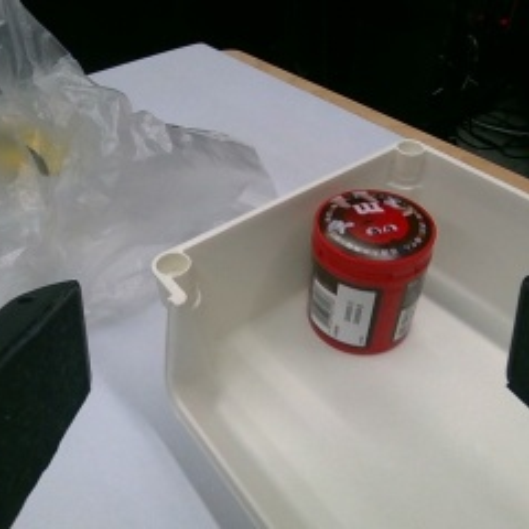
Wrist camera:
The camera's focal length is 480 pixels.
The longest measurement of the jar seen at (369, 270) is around 0.096 meters.
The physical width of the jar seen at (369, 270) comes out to 0.061 meters.
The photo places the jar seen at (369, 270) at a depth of 0.242 meters.
